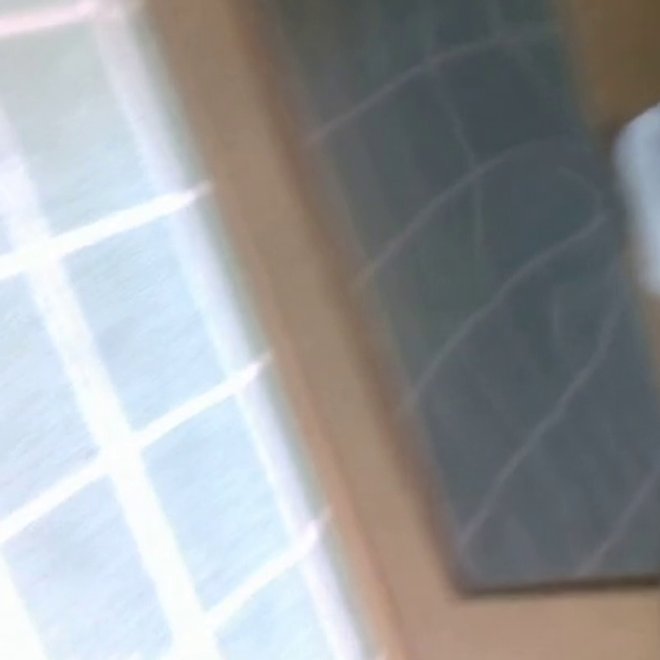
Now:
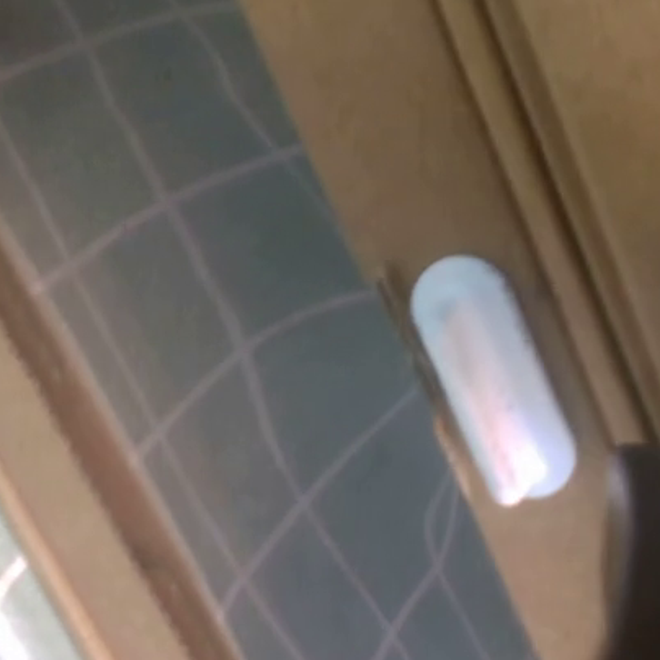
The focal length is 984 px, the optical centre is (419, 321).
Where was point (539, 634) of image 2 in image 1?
out of view
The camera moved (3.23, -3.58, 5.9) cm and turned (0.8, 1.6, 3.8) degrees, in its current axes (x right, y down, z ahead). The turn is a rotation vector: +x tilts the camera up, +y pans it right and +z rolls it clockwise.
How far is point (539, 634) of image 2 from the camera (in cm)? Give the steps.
In image 1: out of view, so can't triangulate
Depth by eye ~ 16.6 cm
